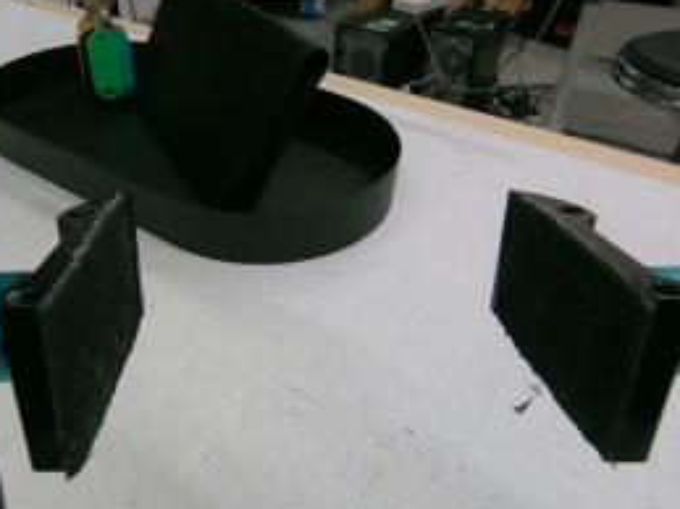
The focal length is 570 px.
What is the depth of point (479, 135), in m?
0.396
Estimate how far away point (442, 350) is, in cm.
23.6
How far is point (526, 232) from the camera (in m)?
0.100
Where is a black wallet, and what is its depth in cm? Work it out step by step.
Location: (232, 72)
Opposite edges: (176, 157), (254, 9)
Span in pixels = sqrt((254 - 176)^2 + (157 - 9)^2) = 167 px
True span: about 9.7 cm
Distance = focal length * true span / span in pixels = 570 * 9.7 / 167 = 33.1 cm
